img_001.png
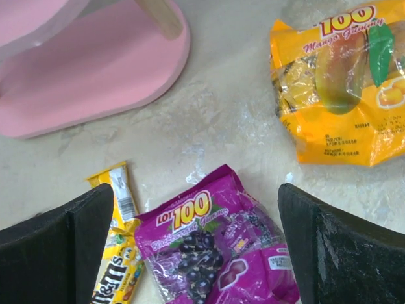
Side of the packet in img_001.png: right.
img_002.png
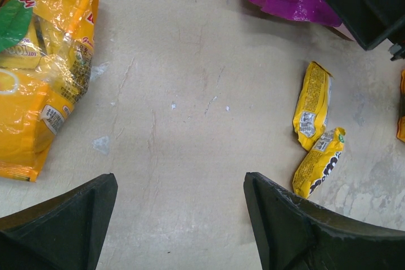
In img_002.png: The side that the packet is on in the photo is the right.
